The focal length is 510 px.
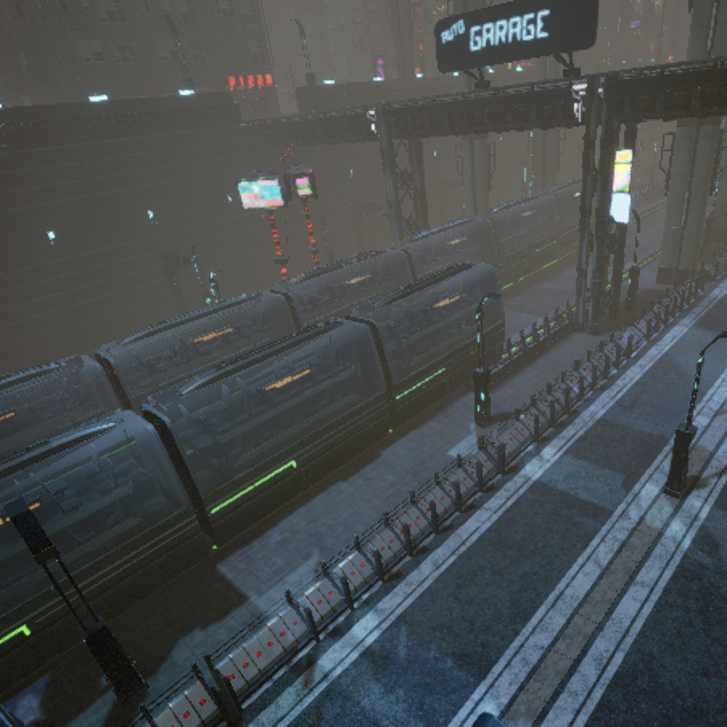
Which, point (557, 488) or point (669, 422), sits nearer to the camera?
point (557, 488)

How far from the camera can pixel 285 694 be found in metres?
11.9

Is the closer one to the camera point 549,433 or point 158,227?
point 549,433

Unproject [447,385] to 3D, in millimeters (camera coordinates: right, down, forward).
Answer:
(3957, 1066, 23307)

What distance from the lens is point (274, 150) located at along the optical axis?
138 feet

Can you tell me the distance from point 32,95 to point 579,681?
60.4 meters

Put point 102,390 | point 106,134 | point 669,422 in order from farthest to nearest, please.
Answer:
point 106,134 → point 102,390 → point 669,422

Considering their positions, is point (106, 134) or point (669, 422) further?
point (106, 134)

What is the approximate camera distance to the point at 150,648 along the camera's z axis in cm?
1378

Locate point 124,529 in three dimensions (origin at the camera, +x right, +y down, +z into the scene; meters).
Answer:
(-6.55, 4.68, 14.67)

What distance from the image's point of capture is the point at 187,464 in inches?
608

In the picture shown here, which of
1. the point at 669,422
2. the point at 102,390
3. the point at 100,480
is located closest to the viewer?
the point at 100,480

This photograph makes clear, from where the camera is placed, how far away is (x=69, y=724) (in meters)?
12.2

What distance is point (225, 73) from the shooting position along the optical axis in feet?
165

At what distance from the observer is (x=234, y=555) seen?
16.4 meters

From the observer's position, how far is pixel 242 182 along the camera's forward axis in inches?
1133

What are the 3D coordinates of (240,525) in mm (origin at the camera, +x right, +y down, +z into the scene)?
(-4009, 5432, 17195)

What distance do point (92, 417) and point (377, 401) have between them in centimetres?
1197

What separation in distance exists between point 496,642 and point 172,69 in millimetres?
49238

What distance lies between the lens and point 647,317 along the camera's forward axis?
26468mm

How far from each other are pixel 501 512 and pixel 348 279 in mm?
16896

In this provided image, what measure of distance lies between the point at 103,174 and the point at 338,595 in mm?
31920

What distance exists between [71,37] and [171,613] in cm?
4239
